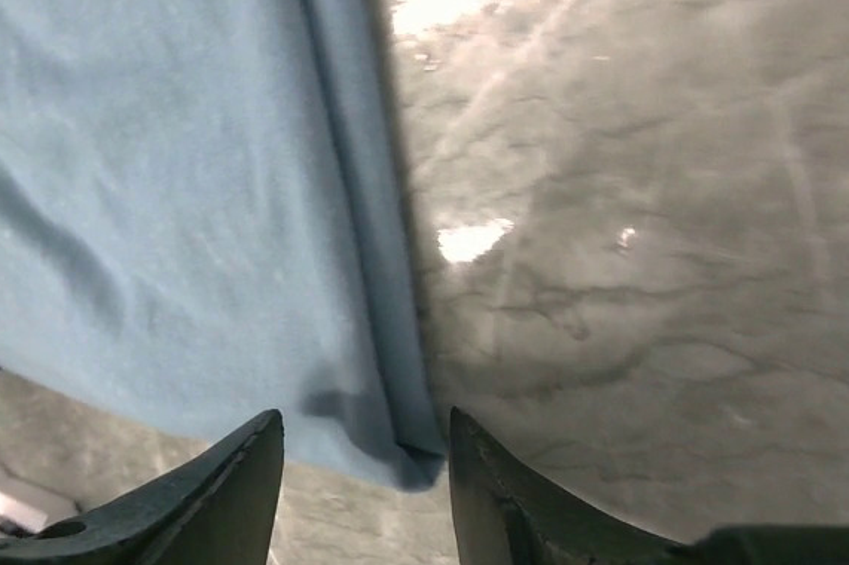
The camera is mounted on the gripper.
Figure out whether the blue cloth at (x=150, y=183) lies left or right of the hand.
left
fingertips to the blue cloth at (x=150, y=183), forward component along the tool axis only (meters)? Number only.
0.063
